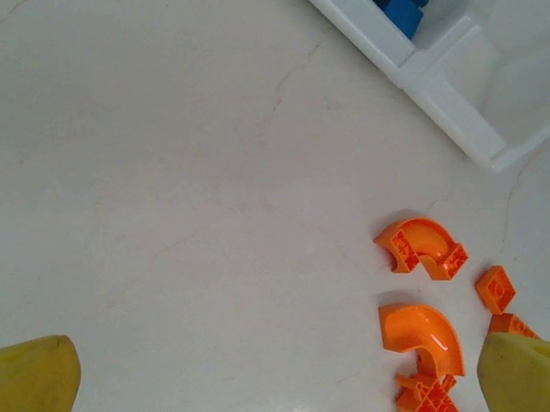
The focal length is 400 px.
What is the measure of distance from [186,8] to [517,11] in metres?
0.326

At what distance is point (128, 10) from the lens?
24.6 centimetres

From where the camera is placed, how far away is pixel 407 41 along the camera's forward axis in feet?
0.978

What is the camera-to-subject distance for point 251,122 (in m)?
0.276

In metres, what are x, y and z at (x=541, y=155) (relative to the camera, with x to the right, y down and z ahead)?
(0.298, -0.056, 0.447)

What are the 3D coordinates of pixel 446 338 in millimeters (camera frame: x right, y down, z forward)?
(133, 103, 311)

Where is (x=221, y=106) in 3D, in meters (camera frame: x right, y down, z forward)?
(-0.035, -0.066, 0.268)

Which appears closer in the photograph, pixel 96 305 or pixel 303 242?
pixel 96 305

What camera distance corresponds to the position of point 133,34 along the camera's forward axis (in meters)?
0.246

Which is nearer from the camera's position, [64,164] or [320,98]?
[64,164]

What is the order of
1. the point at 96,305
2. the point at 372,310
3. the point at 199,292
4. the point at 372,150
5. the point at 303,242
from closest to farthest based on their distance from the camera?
the point at 96,305, the point at 199,292, the point at 303,242, the point at 372,310, the point at 372,150

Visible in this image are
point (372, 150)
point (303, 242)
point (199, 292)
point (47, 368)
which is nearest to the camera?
point (47, 368)

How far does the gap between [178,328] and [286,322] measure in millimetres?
73

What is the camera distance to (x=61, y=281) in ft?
0.682

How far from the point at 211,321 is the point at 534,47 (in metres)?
0.405

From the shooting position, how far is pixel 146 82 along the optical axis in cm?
24.5

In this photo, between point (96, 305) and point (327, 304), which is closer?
point (96, 305)

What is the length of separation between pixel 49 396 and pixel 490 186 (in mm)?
410

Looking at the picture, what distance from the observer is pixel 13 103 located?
8.23 inches

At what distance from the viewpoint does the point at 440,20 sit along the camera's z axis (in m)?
0.306

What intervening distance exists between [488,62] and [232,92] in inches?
11.77

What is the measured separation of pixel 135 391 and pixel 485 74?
1.390 feet

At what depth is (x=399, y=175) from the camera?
0.337 meters
